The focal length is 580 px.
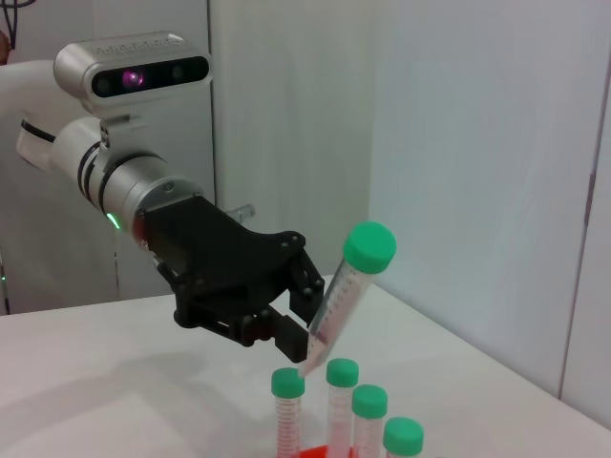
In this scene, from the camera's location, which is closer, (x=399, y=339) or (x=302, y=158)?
(x=399, y=339)

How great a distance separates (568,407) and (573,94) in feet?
1.008

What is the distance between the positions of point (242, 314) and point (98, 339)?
1.381ft

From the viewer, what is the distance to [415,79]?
0.783m

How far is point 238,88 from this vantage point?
1861mm

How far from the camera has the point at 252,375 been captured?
2.024ft

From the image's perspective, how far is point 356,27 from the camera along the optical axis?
3.814 feet

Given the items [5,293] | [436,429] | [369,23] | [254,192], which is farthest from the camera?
[5,293]

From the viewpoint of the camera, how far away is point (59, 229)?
2116mm

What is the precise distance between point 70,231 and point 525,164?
187.7cm

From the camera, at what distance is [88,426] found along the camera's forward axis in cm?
51.6

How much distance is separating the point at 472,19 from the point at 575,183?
0.238m

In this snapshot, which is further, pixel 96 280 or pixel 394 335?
pixel 96 280

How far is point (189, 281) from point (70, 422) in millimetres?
280

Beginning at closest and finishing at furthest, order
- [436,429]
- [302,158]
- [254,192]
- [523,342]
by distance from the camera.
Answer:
[436,429] → [523,342] → [302,158] → [254,192]

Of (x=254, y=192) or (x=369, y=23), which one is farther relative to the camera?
(x=254, y=192)

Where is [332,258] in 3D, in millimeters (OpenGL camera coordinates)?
(48, -64, -1339)

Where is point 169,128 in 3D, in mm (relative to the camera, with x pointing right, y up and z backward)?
(-524, 376, -2132)

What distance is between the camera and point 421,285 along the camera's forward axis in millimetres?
812

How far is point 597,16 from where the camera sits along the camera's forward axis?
0.524 m

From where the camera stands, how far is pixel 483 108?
669mm

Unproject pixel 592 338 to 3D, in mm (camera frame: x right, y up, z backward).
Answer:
(268, -103, -559)

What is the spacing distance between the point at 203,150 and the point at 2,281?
86.3cm
